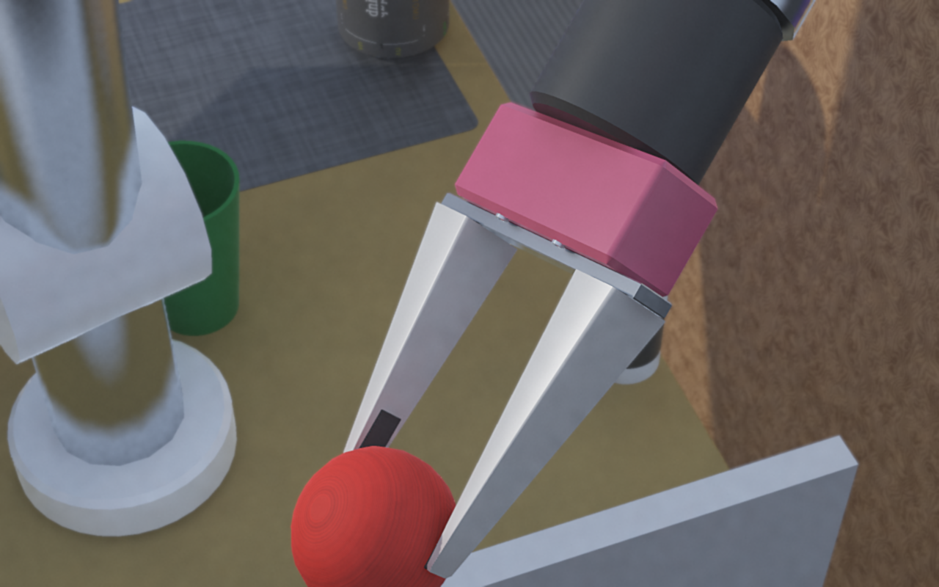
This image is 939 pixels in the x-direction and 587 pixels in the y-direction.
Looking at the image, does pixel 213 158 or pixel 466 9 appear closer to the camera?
pixel 213 158

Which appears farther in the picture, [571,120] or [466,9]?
[466,9]

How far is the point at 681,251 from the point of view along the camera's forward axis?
578mm

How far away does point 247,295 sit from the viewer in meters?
1.097

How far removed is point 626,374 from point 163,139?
344 millimetres

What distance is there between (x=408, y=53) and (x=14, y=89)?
21.80 inches

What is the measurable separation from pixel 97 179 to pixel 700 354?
102.7 cm

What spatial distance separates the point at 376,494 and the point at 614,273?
0.112 meters

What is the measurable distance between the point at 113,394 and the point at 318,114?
0.364 meters

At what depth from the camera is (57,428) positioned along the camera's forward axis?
95.8 centimetres

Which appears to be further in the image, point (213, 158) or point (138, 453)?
point (213, 158)

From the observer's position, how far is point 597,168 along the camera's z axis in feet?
1.905

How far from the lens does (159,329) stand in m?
0.915

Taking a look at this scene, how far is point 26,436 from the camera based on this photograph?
3.197ft

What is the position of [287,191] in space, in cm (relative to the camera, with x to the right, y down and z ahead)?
(-12.7, -7.1, 116.2)

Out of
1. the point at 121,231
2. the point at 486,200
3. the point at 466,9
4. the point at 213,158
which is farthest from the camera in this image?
the point at 466,9

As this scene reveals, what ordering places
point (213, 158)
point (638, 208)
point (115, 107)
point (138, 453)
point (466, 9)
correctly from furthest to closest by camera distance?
1. point (466, 9)
2. point (213, 158)
3. point (138, 453)
4. point (115, 107)
5. point (638, 208)

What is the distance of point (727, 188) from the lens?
154.4 centimetres

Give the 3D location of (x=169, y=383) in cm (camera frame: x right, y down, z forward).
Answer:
(-17.1, 5.1, 94.9)

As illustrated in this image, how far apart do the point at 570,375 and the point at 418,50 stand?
72.2 cm

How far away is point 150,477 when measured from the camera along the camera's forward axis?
0.955 meters

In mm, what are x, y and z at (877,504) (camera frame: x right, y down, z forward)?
(349, 181, 1420)

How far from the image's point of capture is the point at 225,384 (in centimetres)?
100.5
